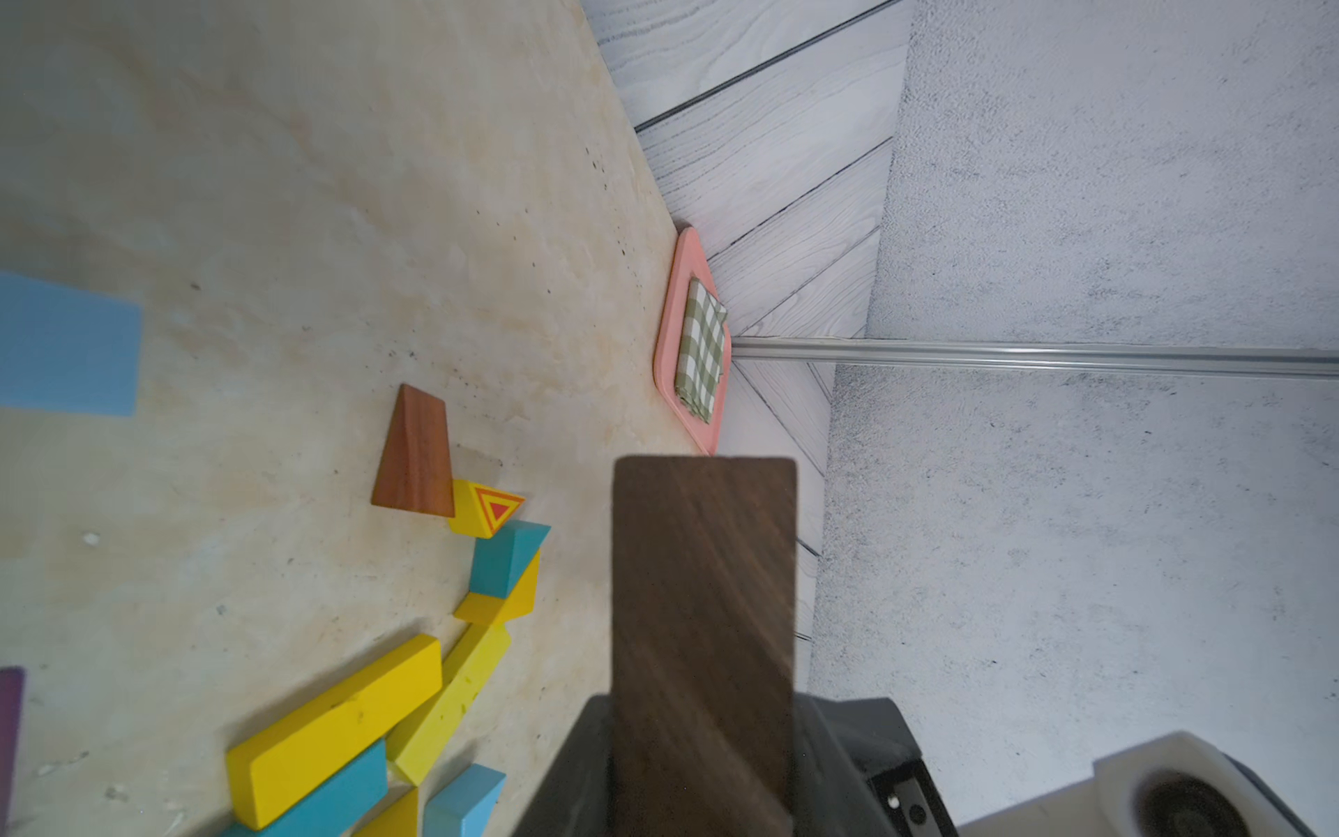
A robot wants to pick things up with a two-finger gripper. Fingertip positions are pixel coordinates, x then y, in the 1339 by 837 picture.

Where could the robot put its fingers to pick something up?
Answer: [[427, 536], [455, 456]]

